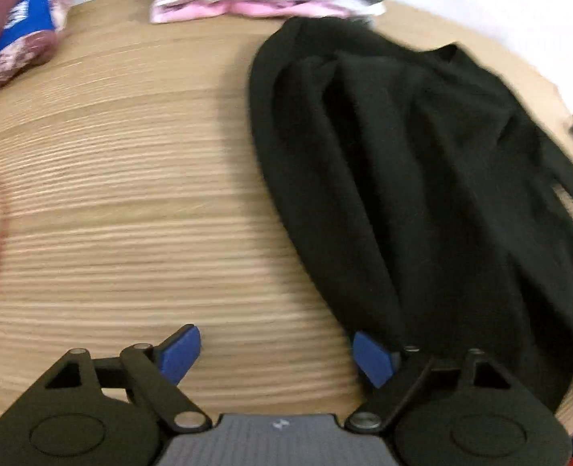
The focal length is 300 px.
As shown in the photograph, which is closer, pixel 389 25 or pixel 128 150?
pixel 128 150

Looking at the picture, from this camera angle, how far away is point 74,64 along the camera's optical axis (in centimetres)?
25.8

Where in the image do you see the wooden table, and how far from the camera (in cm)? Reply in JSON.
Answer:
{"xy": [121, 215], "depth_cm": 17.8}

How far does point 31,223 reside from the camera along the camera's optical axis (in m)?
0.17

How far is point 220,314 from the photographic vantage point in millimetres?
158

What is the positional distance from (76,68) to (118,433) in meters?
0.39

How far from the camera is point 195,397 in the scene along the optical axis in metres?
0.14

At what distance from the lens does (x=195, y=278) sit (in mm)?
165

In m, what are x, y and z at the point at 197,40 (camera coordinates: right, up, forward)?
(-0.103, 0.229, 0.287)

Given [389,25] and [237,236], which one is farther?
[389,25]

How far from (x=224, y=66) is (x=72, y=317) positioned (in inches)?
10.16

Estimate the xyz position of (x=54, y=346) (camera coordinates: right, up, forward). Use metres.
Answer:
(-0.146, -0.068, 0.134)

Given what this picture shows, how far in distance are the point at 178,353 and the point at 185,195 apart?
4.41 inches

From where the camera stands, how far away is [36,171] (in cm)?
18.5

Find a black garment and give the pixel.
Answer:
(403, 174)

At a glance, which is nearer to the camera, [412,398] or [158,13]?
[412,398]

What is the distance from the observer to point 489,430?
4.1cm

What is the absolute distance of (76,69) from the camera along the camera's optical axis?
252mm
